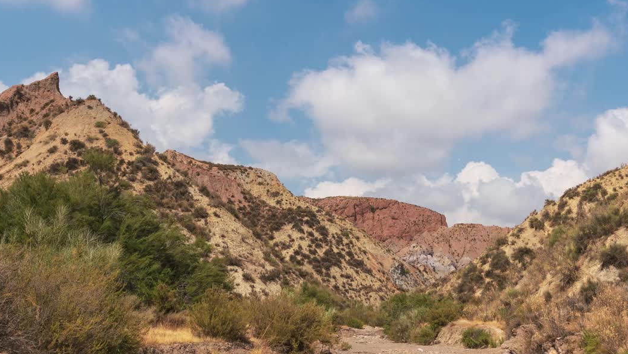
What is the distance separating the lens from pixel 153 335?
13084 mm

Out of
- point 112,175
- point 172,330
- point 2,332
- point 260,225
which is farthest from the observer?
point 260,225

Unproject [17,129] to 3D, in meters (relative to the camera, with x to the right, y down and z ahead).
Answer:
(-30.97, -4.96, 47.60)

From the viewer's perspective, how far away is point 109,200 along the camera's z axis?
65.7 ft

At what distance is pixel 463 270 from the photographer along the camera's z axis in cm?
4159

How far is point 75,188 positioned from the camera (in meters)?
19.8

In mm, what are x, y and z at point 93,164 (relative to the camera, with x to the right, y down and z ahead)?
(-13679, -757, 28481)

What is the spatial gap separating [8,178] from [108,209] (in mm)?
24947

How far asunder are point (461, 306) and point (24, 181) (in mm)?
24465

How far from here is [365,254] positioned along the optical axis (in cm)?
6639

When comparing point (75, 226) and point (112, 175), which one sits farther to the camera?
point (112, 175)

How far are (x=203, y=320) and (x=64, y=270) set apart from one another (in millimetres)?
6479

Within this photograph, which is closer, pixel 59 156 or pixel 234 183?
pixel 59 156

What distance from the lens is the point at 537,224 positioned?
37.9m

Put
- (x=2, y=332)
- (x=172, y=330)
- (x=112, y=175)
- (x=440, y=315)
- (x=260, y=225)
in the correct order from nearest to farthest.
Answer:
(x=2, y=332) < (x=172, y=330) < (x=440, y=315) < (x=112, y=175) < (x=260, y=225)

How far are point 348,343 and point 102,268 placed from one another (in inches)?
692

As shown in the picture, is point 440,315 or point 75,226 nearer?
point 75,226

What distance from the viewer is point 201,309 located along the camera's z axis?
49.9 feet

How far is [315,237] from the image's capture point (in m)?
63.0

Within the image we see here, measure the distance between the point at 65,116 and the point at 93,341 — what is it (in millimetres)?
46820

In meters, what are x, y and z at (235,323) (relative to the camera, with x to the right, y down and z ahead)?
(-2.54, 4.71, 15.10)

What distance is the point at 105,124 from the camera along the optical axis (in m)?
47.6

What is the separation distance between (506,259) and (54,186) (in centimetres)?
3141
